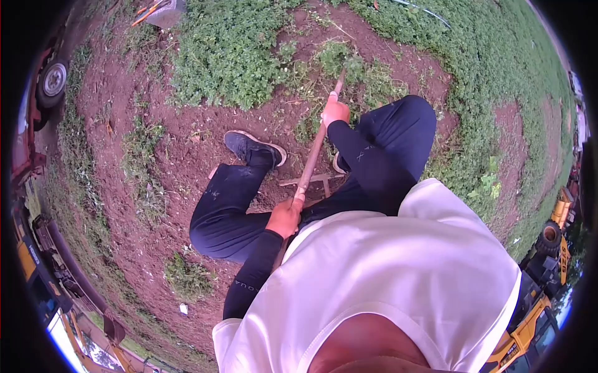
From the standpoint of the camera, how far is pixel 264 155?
0.692 metres

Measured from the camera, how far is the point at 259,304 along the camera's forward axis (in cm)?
21.6

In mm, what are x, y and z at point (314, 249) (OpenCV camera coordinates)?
(15, 96, 270)

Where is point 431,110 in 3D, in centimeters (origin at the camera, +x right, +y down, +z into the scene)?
(30.8, -18.0, 36.2)

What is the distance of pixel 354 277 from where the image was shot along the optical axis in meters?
0.181

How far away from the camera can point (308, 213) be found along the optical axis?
1.523ft

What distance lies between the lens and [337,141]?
46.5 centimetres

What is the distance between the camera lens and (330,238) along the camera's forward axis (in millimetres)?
274

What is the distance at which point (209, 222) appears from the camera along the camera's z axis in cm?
46.5

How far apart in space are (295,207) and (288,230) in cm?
5.8

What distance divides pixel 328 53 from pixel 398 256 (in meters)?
0.494

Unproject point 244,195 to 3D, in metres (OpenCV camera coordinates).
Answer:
(-0.185, 0.035, 0.583)

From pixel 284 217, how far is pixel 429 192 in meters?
0.295

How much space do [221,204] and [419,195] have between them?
498 mm

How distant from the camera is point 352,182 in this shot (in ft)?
1.527

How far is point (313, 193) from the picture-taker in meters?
0.854

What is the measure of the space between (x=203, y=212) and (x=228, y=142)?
34.1cm
